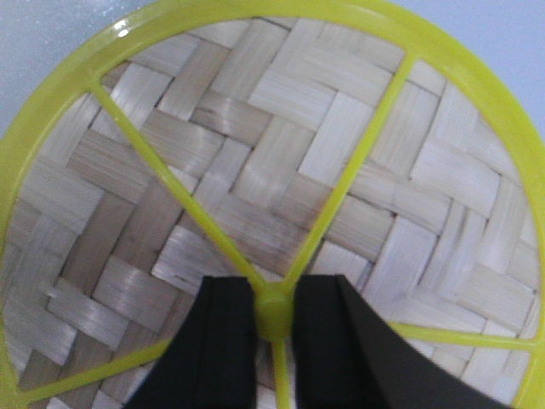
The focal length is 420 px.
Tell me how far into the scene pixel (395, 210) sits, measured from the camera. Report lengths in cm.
13.5 centimetres from the camera.
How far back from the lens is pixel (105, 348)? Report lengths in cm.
Somewhere near 13.3 centimetres.
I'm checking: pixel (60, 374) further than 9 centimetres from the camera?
yes
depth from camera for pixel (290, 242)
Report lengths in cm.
It's roughly 12.9 centimetres from the lens.
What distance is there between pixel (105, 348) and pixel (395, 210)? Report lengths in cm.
About 10.2 centimetres apart.
